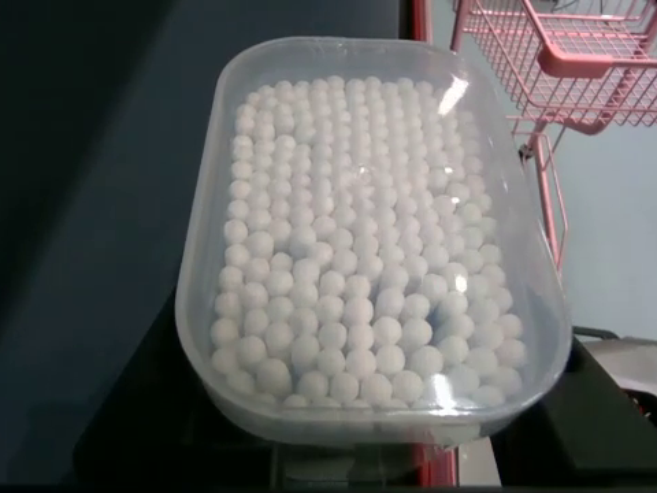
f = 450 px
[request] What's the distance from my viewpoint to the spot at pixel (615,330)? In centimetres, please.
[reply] 117.9 cm
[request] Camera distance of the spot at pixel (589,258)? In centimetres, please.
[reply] 129.5 cm
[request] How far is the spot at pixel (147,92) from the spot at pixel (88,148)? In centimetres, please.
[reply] 4.1 cm
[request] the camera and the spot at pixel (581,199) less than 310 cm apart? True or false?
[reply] true
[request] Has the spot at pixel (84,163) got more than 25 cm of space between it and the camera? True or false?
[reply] false
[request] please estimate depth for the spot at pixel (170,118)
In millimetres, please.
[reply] 206 mm
